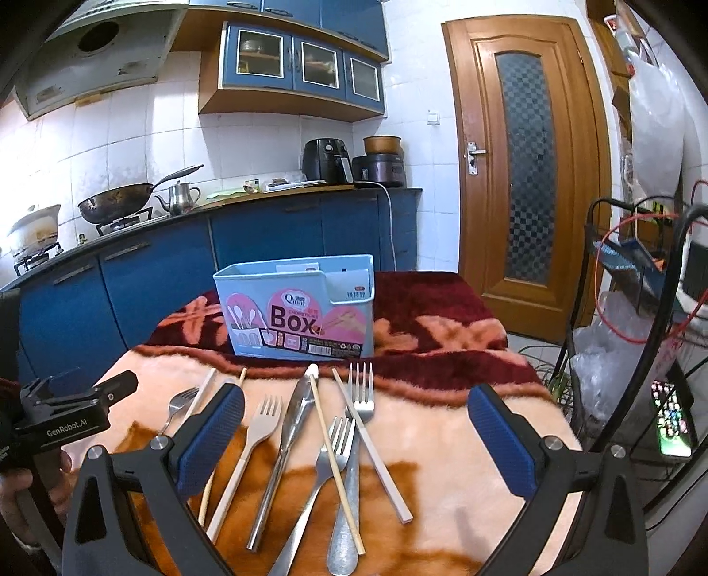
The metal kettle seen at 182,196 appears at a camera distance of 950mm.
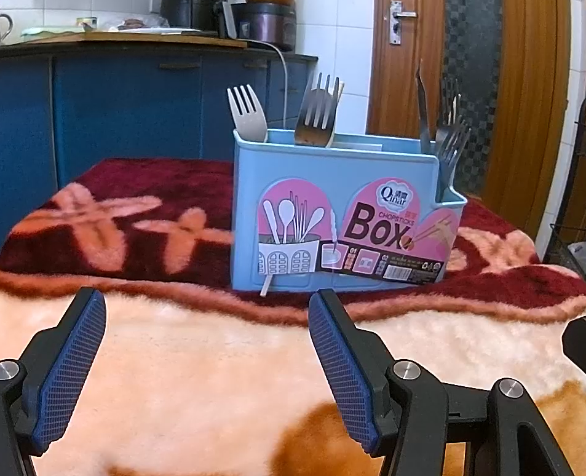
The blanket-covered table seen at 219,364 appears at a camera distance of 202mm.
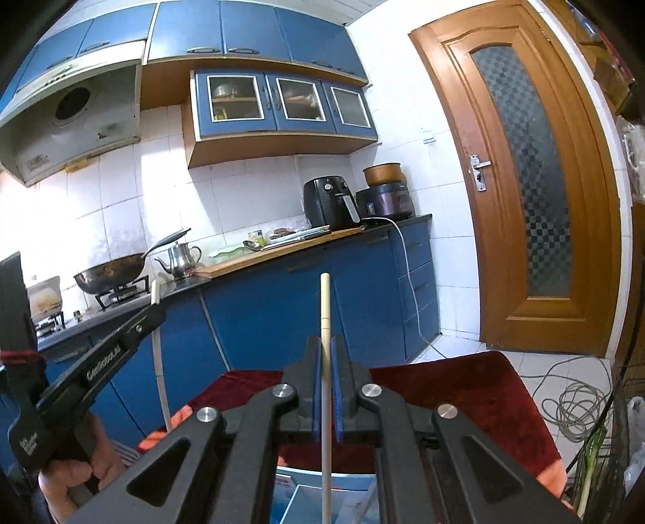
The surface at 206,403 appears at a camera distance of 382mm.
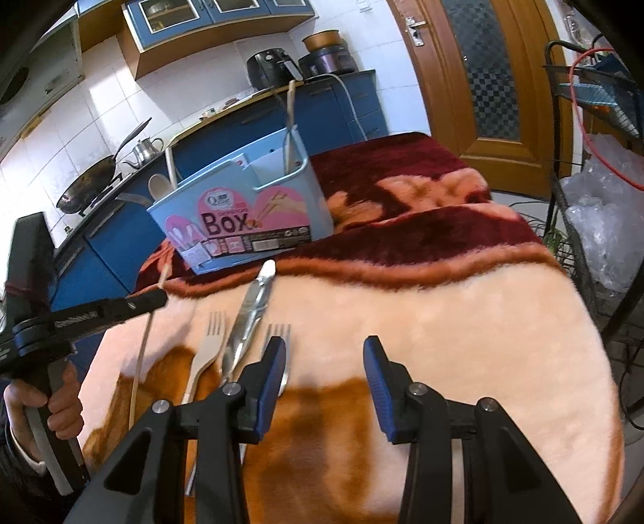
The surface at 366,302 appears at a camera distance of 164mm.
